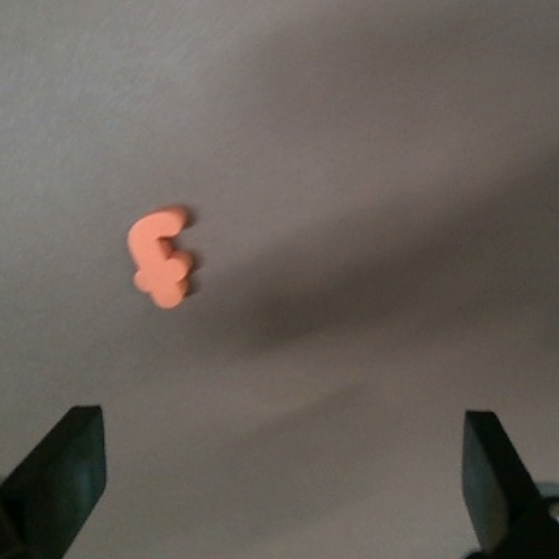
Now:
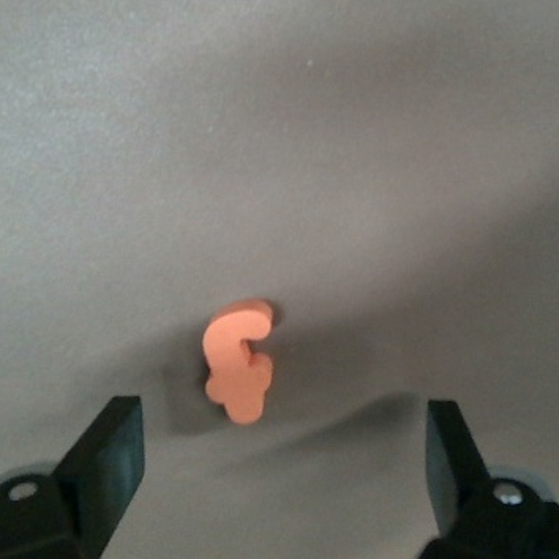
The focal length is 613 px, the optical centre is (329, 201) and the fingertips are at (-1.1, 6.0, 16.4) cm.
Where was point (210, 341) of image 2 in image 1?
[134, 240]
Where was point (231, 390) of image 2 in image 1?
[154, 280]
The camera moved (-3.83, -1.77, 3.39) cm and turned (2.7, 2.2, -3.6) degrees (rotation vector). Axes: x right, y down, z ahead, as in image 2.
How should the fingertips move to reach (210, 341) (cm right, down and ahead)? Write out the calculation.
Same point in image 1: (134, 240)
Lens distortion: small
With the camera's turn undone = (134, 240) rotated by (-2.7, -2.2, 3.6) degrees = (104, 257)
Shift in x = 104 − 210 = -106 px
Pixels from centre = 104 − 329 = -225 px
Depth = (focal length × move right − pixels from centre × move ahead) ÷ shift = (613 × (-3.83) − (-225) × 3.39) ÷ (-106) = (-2347.79 − (-762.75)) ÷ (-106) = -1585.04 ÷ (-106) = 15.0 cm
Right of the camera = (x − centre x) × depth ÷ focal length = (210 − 329) × 15.0 ÷ 613 = -2.9 cm
Down from the camera = (y − centre y) × depth ÷ focal length = (341 − 201) × 15.0 ÷ 613 = 3.4 cm
From the fingertips = (right, down, depth) − fingertips = (-2.9, 3.4, 15.0) − (-1.1, 6.0, 16.4) = (-1.8, -2.6, -1.4) cm
Would the fingertips close on that exact spot? no
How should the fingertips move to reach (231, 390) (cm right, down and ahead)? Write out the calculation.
Same point in image 1: (154, 280)
Lens distortion: small
With the camera's turn undone = (154, 280) rotated by (-2.7, -2.2, 3.6) degrees = (121, 299)
Shift in x = 121 − 231 = -110 px
Pixels from centre = 121 − 329 = -208 px
Depth = (focal length × move right − pixels from centre × move ahead) ÷ shift = (613 × (-3.83) − (-208) × 3.39) ÷ (-110) = (-2347.79 − (-705.12)) ÷ (-110) = -1642.67 ÷ (-110) = 14.9 cm
Right of the camera = (x − centre x) × depth ÷ focal length = (231 − 329) × 14.9 ÷ 613 = -2.4 cm
Down from the camera = (y − centre y) × depth ÷ focal length = (390 − 201) × 14.9 ÷ 613 = 4.6 cm
From the fingertips = (right, down, depth) − fingertips = (-2.4, 4.6, 14.9) − (-1.1, 6.0, 16.4) = (-1.3, -1.4, -1.5) cm
Would the fingertips close on that exact spot? maybe
